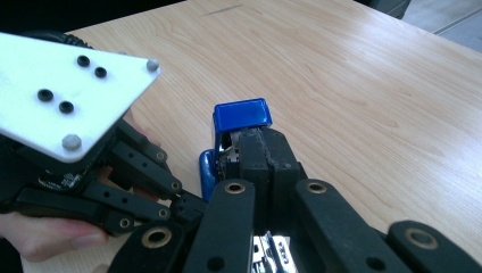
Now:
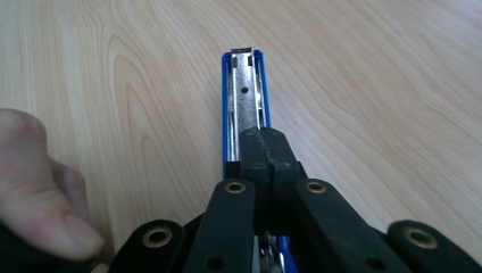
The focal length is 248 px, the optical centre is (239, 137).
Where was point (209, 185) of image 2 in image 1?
[195, 149]
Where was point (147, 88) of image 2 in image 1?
[143, 102]
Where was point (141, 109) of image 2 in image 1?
[141, 115]
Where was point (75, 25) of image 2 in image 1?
hidden
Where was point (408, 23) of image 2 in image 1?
[299, 60]
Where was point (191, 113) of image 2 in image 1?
[177, 114]
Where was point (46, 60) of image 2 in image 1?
hidden
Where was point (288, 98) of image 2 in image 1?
hidden
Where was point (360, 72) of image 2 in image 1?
[276, 85]
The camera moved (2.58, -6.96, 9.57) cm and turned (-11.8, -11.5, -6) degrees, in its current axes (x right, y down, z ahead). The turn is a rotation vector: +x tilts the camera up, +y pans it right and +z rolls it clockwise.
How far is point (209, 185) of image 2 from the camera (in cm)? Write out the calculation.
Match in image 1: (195, 149)
Lens distortion: small
With the camera's turn undone = (195, 149) rotated by (11.8, 11.5, 6) degrees = (247, 96)
Disparity in y = 96 - 185 = -89 px
Pixels from centre = 96 - 137 = -41 px
Depth = (focal length * move down - pixels from centre * move ahead) / disparity = (248 * (-6.96) - (-41) * 9.57) / (-89) = (-1726.08 - (-392.37)) / (-89) = -1333.71 / (-89) = 15.0 cm
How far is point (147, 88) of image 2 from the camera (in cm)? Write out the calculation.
Match in image 1: (143, 102)
Lens distortion: small
With the camera's turn undone = (143, 102) rotated by (11.8, 11.5, 6) degrees = (200, 43)
Disparity in x = 200 - 147 = 53 px
Pixels from centre = 200 - 239 = -39 px
Depth = (focal length * move right - pixels from centre * move ahead) / disparity = (248 * 2.58 - (-39) * 9.57) / 53 = (639.84 - (-373.23)) / 53 = 1013.07 / 53 = 19.1 cm
